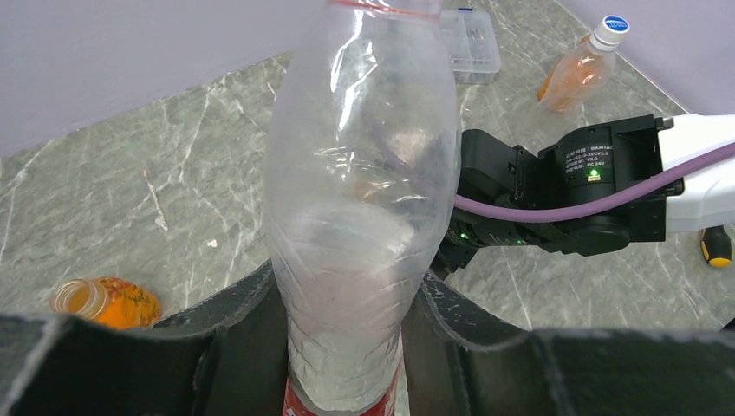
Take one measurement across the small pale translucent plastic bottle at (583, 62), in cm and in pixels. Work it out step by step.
True size ~ 5.7 cm
Opposite edges: (572, 51), (604, 83)
Apparent size = sqrt((604 - 572)**2 + (83 - 51)**2) = 45 px
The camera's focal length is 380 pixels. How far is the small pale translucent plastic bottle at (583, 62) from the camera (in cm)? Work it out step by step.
Distance = focal length * true size / apparent size = 380 * 5.7 / 45 = 48.1 cm
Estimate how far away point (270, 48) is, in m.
0.63
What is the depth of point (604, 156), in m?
0.25
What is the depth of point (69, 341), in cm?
3.6
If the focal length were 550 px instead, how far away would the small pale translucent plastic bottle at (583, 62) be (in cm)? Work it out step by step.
Distance = focal length * true size / apparent size = 550 * 5.7 / 45 = 69.7 cm
